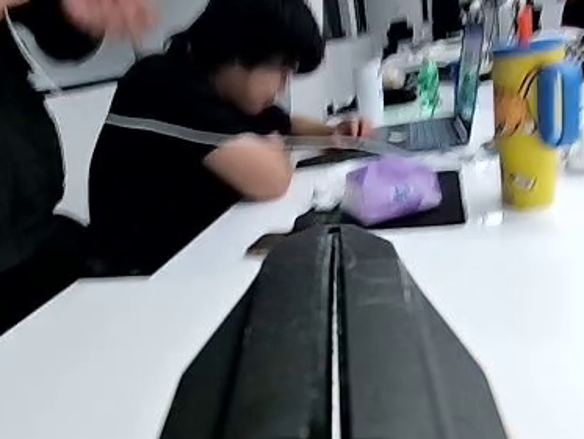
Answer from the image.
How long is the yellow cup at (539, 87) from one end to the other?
20.4cm
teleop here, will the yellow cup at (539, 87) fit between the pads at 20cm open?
Yep
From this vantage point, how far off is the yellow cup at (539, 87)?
55.1cm
